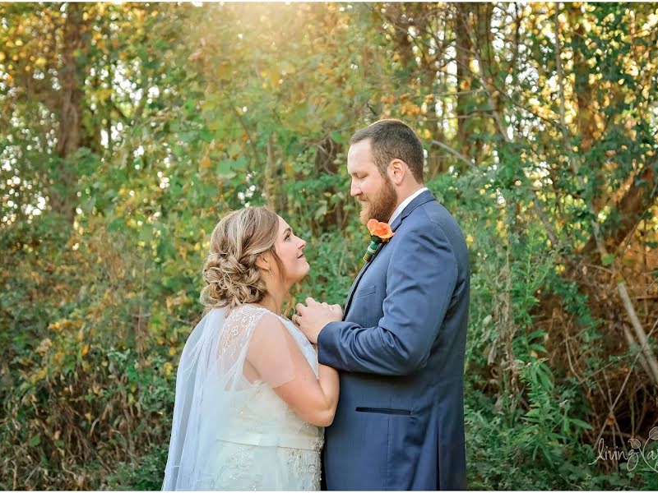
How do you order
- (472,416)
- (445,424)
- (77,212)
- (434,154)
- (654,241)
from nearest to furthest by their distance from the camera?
(445,424) < (472,416) < (654,241) < (434,154) < (77,212)

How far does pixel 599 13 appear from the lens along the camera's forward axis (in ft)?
18.4

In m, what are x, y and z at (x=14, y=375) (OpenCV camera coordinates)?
(-2.76, 1.14, 7.12)

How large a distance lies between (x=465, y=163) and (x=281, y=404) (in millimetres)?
3840

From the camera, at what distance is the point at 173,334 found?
6025 mm

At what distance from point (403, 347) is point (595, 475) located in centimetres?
321

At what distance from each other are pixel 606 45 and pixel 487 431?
2840 mm

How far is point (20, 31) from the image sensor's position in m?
9.49

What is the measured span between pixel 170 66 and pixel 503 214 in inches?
132

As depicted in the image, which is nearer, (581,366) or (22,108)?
(581,366)

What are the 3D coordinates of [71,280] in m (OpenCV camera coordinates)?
(-2.32, 0.31, 7.29)

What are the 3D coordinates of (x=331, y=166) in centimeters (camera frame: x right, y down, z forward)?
(2, -72, 729)

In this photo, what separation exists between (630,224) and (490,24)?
196 cm

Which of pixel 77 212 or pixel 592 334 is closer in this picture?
pixel 592 334

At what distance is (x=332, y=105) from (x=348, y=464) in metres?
3.58

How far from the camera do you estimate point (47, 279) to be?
7475 mm

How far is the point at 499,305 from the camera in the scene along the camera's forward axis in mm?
5120

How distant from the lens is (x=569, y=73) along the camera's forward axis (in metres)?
6.06

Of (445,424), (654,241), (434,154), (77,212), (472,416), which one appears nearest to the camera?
(445,424)

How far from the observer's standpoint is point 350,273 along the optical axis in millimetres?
5918

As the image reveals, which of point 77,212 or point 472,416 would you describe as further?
point 77,212

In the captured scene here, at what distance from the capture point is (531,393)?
4675 millimetres

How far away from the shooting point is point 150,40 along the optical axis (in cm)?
716
